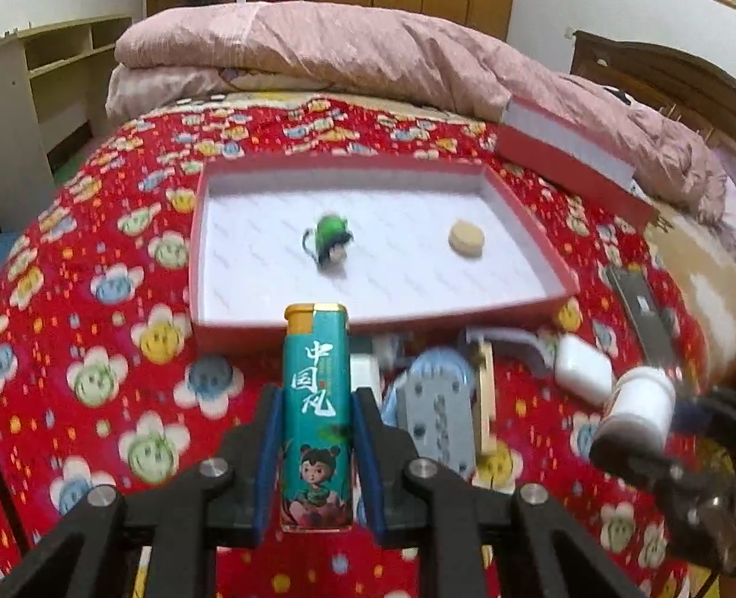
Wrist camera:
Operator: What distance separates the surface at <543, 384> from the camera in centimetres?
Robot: 24.1 centimetres
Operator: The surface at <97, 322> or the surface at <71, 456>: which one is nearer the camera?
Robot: The surface at <71, 456>
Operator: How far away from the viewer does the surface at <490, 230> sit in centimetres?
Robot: 33.6 centimetres
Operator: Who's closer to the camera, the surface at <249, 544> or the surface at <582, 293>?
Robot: The surface at <249, 544>
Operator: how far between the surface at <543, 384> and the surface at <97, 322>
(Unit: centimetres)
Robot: 31.2 centimetres
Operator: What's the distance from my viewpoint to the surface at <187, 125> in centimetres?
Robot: 44.7 centimetres
